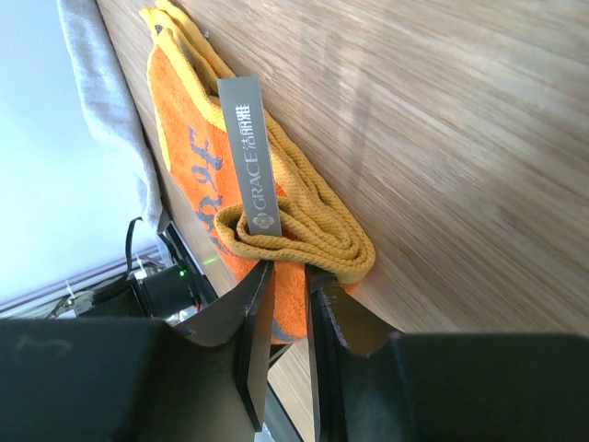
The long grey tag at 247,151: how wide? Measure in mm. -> 11 mm
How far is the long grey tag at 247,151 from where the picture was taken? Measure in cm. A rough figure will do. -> 11 cm
